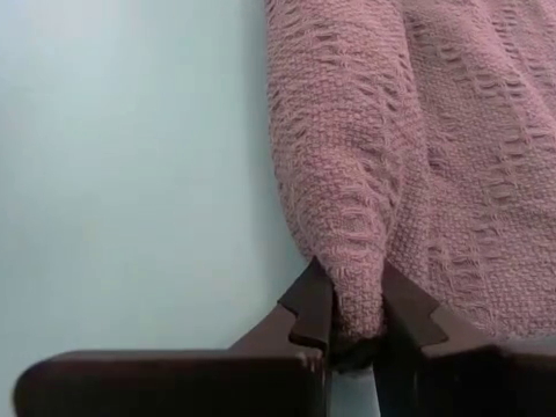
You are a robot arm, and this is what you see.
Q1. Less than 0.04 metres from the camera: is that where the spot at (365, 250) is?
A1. no

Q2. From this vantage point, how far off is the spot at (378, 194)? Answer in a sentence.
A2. The distance from the camera to the spot at (378, 194) is 0.105 metres.

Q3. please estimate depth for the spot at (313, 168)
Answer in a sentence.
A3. The estimated depth of the spot at (313, 168) from the camera is 0.105 metres.

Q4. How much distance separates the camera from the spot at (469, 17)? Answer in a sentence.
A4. The scene depth at the spot at (469, 17) is 0.179 metres.

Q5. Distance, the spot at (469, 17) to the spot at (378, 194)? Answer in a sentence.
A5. The spot at (469, 17) and the spot at (378, 194) are 0.136 metres apart.

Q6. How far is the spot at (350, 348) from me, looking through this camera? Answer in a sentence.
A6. The spot at (350, 348) has a depth from the camera of 0.081 metres.

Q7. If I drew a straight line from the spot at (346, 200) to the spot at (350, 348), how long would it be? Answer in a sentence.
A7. The Euclidean distance from the spot at (346, 200) to the spot at (350, 348) measures 0.038 metres.

